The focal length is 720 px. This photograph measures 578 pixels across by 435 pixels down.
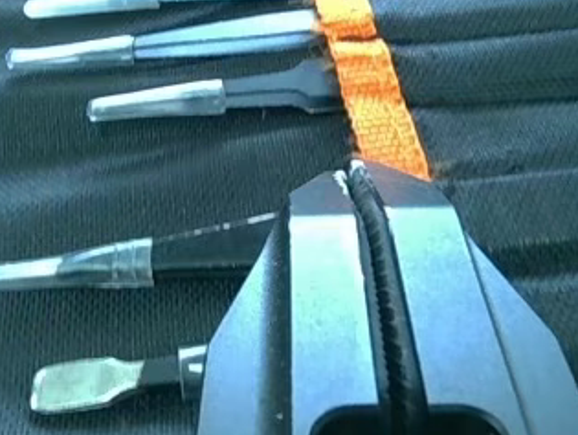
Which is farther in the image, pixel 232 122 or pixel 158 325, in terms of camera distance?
pixel 232 122

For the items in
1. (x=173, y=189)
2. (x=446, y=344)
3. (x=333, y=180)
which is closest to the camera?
(x=446, y=344)

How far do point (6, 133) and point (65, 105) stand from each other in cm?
1.1

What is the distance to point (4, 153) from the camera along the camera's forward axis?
119 mm

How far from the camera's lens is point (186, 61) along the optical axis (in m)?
0.130

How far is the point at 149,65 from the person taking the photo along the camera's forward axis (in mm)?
131

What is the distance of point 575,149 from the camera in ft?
0.372

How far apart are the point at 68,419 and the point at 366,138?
0.059 metres

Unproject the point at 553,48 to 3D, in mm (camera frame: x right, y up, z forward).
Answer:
(46, 29, 123)

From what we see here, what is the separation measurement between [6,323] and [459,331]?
0.214 feet

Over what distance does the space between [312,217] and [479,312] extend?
2.1 cm

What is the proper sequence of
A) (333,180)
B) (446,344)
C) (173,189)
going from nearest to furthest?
(446,344)
(333,180)
(173,189)

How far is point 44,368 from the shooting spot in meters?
0.097

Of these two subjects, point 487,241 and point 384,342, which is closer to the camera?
point 384,342

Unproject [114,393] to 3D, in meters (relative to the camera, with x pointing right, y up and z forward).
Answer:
(-0.022, -0.022, 0.094)

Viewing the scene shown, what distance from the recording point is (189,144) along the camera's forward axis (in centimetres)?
11.9

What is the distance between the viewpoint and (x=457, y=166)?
0.112 m

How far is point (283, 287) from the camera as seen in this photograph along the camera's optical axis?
0.072m

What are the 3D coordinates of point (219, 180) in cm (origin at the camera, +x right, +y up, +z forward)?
(-1.1, 0.6, 11.5)

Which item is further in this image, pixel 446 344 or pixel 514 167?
pixel 514 167

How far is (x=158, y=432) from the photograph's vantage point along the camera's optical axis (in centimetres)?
9.1

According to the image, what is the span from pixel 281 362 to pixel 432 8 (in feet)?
0.287
